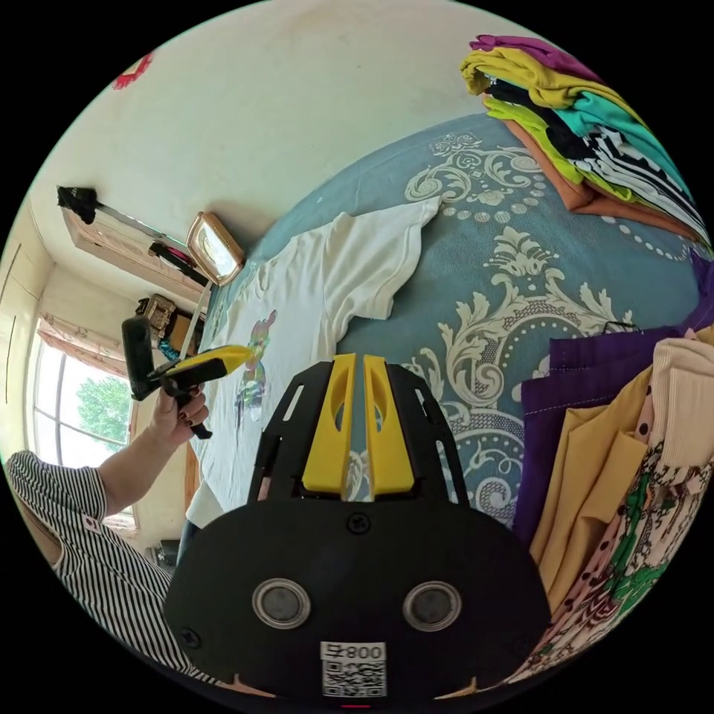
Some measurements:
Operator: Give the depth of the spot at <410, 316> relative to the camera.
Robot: Around 28.6 centimetres.
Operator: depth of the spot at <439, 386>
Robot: Around 23.3 centimetres.
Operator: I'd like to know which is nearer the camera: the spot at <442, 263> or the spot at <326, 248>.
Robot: The spot at <442, 263>.
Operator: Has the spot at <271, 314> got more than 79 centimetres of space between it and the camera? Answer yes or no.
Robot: No.
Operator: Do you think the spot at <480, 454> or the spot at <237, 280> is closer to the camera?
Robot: The spot at <480, 454>.
